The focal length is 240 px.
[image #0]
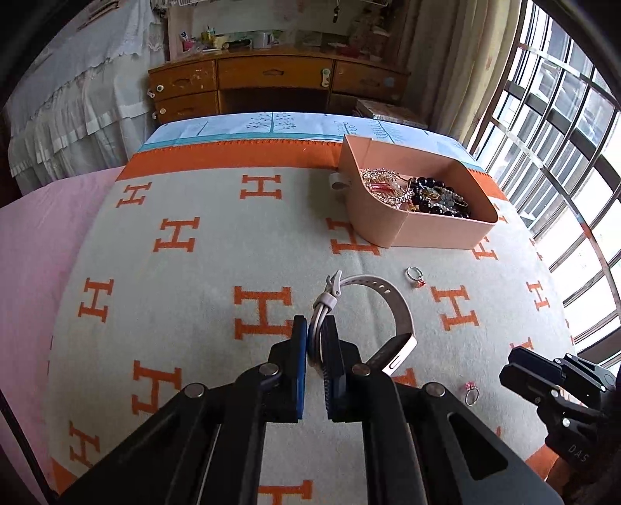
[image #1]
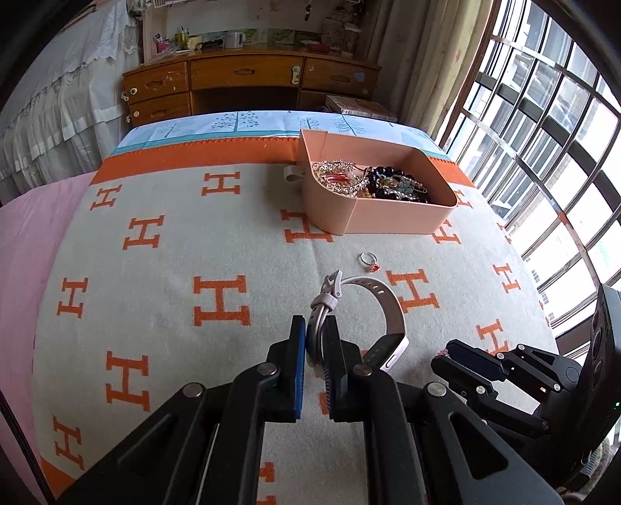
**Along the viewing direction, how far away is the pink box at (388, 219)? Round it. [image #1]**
Roughly 9 inches

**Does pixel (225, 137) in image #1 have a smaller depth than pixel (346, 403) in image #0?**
Nope

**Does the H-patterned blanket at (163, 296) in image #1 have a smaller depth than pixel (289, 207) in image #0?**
Yep

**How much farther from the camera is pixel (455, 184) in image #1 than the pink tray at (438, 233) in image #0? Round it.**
5 inches

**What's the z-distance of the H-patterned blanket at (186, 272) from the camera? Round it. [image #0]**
Roughly 7 inches

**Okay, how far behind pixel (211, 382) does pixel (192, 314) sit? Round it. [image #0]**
Roughly 1 inch

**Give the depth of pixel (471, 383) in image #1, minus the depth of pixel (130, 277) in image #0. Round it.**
-2 inches

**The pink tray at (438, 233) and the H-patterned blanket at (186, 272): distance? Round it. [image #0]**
Roughly 9 inches

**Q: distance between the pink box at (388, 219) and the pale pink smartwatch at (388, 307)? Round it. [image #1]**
Roughly 5 inches

